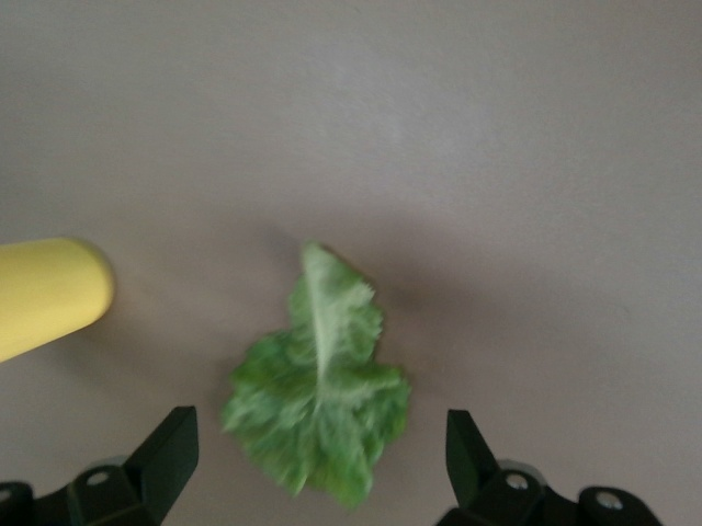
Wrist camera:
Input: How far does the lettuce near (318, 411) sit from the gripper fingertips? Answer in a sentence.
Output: The distance separating the lettuce near (318, 411) from the fingertips is 0.108 m.
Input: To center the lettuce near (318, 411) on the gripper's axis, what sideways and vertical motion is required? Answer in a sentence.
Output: Move the gripper 0.010 m to the left and 0.044 m down.
